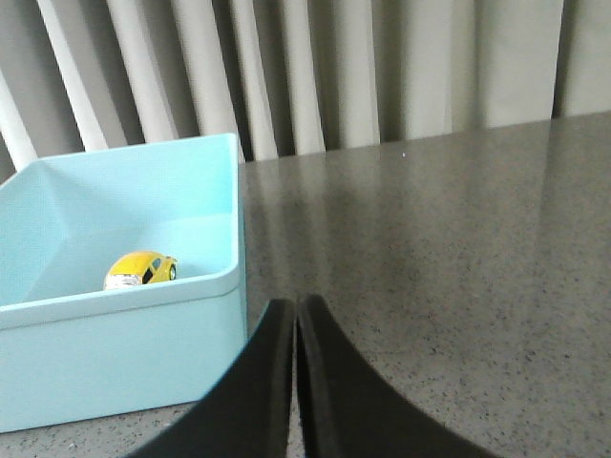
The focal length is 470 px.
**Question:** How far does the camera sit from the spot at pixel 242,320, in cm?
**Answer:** 29.9 centimetres

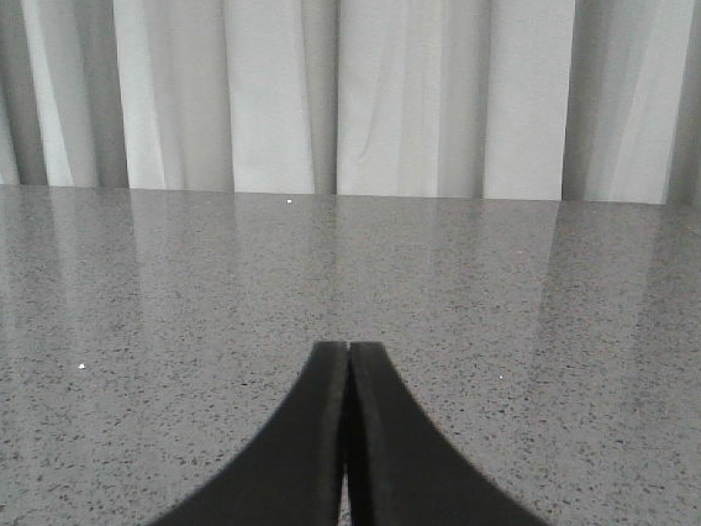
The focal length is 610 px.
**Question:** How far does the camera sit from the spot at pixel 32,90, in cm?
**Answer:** 73.9 centimetres

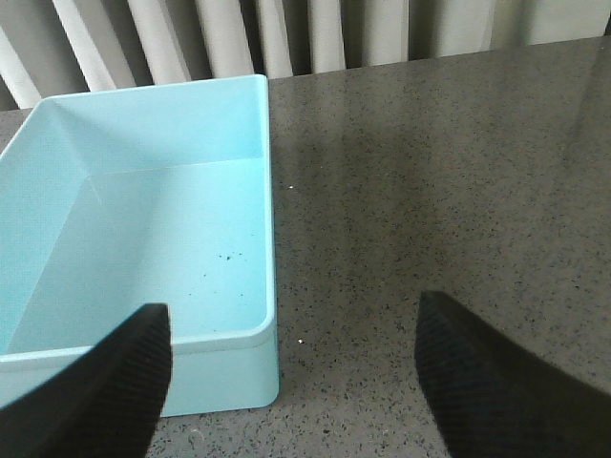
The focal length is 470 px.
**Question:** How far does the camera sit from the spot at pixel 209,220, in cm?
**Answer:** 47.7 centimetres

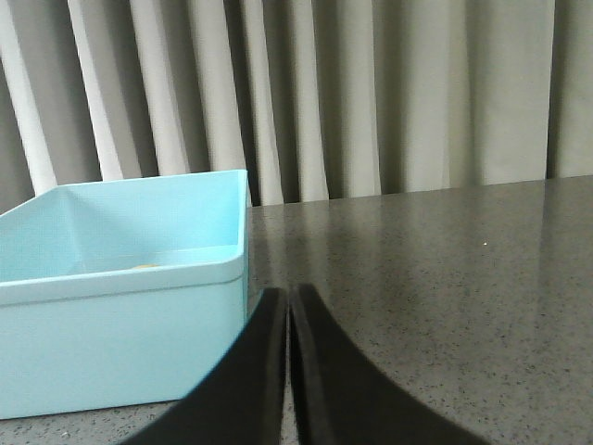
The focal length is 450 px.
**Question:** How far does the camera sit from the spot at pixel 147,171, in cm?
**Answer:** 79.2 centimetres

